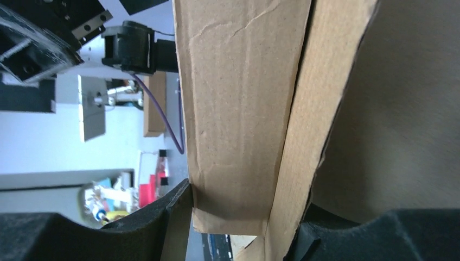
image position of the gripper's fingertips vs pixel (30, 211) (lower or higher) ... higher
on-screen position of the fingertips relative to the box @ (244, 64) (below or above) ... below
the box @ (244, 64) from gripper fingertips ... 0.080 metres
